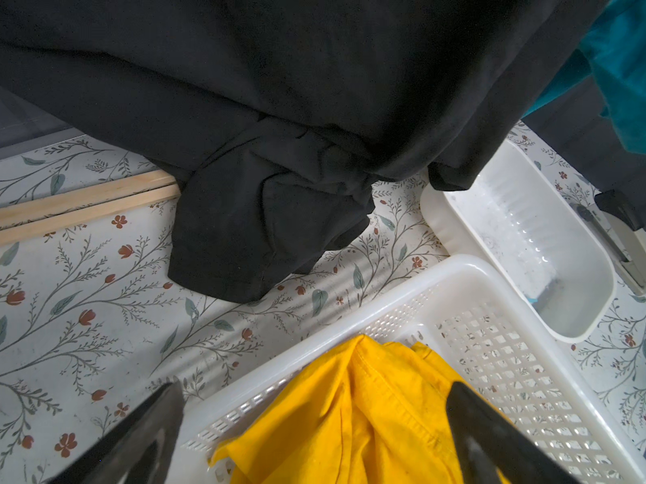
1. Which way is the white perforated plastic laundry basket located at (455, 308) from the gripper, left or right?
Right.
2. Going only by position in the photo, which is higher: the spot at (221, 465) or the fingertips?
The fingertips.
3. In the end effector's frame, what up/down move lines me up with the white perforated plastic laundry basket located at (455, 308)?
Down: 104 mm.
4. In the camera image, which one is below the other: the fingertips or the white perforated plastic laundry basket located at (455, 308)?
The fingertips.
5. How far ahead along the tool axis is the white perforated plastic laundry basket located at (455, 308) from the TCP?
168 mm.
